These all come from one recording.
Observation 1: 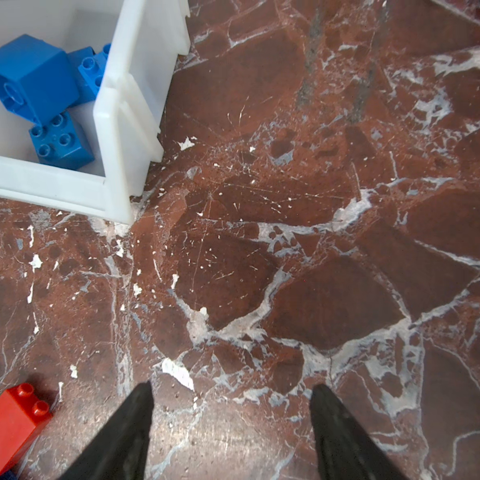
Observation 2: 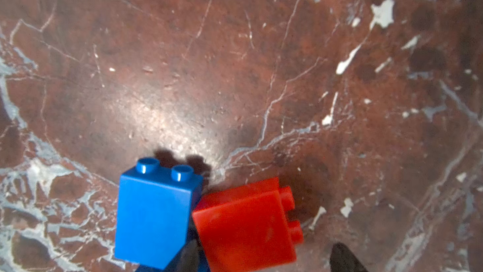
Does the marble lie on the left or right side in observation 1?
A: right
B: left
A

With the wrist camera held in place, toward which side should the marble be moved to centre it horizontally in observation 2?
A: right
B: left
B

